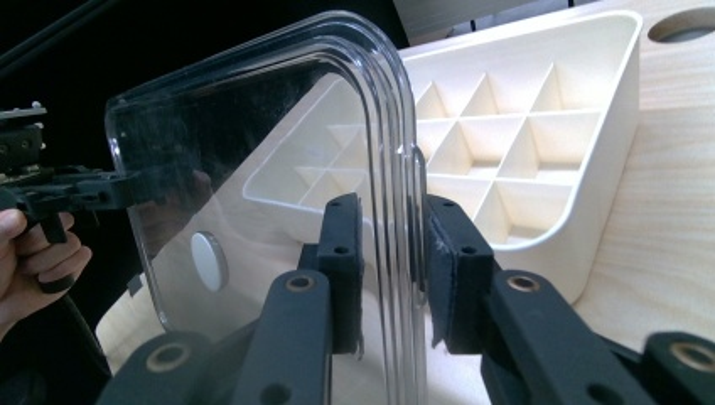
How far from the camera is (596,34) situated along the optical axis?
0.253 metres

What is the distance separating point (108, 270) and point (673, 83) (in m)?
1.484

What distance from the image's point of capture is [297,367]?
0.050 m

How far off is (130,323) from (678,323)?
0.537 meters

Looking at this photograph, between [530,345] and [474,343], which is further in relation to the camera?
[474,343]

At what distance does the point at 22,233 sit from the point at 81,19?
1.173m

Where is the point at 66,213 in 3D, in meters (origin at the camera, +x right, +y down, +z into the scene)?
(-0.240, 0.009, 0.301)

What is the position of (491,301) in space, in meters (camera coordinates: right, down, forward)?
(0.026, 0.019, 0.071)

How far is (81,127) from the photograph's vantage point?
1152mm

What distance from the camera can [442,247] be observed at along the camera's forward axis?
0.081m

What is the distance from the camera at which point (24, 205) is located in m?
0.271

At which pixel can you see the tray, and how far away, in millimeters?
(609, 127), 198 millimeters

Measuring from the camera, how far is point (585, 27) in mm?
254

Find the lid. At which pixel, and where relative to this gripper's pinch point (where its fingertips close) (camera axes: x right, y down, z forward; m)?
[255,142], offset (-0.060, -0.036, 0.071)

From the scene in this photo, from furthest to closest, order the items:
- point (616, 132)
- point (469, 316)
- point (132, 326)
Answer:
point (132, 326) → point (616, 132) → point (469, 316)

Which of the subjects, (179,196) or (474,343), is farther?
(179,196)

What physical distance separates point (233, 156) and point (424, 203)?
0.136m

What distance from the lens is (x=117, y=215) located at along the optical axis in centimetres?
122.7

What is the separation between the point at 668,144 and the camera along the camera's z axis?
0.799 ft
